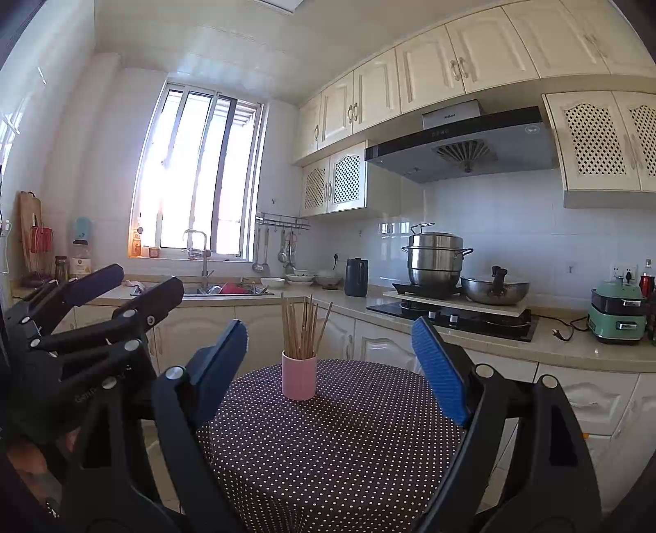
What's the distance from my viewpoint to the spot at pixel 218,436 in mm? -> 344 mm
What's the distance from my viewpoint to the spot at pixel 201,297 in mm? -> 1126 mm
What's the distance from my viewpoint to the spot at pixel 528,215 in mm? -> 965 mm
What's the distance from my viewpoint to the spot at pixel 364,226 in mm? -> 1927 mm
